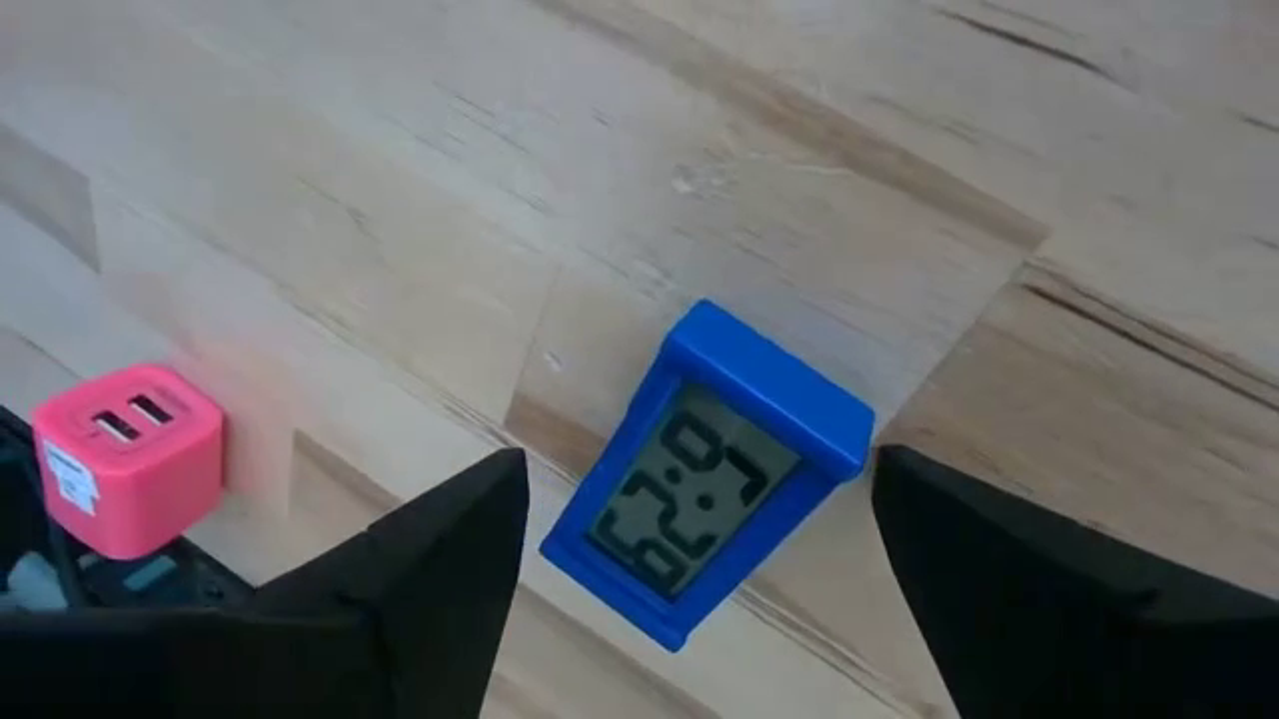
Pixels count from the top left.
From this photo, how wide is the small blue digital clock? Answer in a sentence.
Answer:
The width across the small blue digital clock works out to 1.3 inches.
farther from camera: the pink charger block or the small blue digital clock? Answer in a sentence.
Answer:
Between the pink charger block and the small blue digital clock, the more distant from the lens is the pink charger block.
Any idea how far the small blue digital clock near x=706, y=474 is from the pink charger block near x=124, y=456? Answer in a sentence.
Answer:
The Euclidean distance from the small blue digital clock to the pink charger block measures 6.1 inches.
